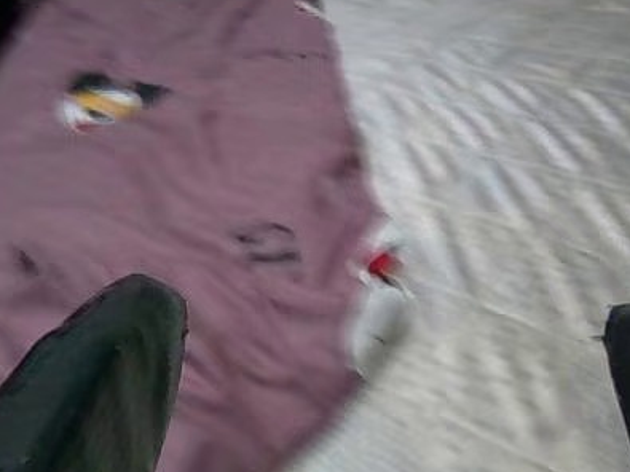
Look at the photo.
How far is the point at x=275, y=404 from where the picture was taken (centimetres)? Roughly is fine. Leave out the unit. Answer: 35
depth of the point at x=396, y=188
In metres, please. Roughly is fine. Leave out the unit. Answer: 0.58
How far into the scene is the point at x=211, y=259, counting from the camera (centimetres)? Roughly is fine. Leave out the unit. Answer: 47
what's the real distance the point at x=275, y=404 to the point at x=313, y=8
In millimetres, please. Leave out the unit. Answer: 709
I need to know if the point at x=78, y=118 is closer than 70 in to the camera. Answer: Yes
